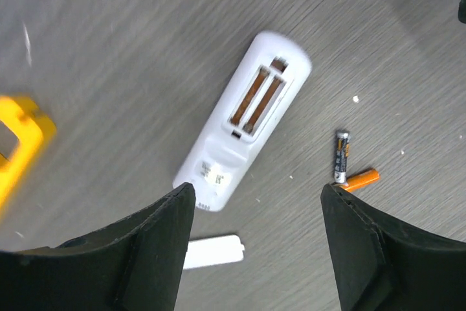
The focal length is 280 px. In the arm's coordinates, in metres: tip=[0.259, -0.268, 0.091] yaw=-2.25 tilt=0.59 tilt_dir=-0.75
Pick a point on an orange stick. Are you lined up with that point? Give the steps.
Orange stick: pixel (369, 176)
Spot straight below the gripper: (259, 156)
Error right in the image ≈ 0.090 m
Error up in the image ≈ -0.020 m
Image right, in the arm's axes = (cos(yaw), sin(yaw)) = (cos(-2.25), sin(-2.25)) = (-0.628, -0.778)
Image up, in the arm's axes = (-sin(yaw), cos(yaw)) = (0.778, -0.628)
Move = error right · image right + error up · image up = 0.090 · (-0.628, -0.778) + (-0.020) · (0.778, -0.628) = (-0.072, -0.057) m
Goal = tip + move = (0.259, -0.268) + (-0.072, -0.057) = (0.187, -0.325) m
Length of the move = √((-0.072)² + (-0.057)²) = 0.092 m
Lined up (within 0.02 m)? 0.092 ≥ 0.02, so no
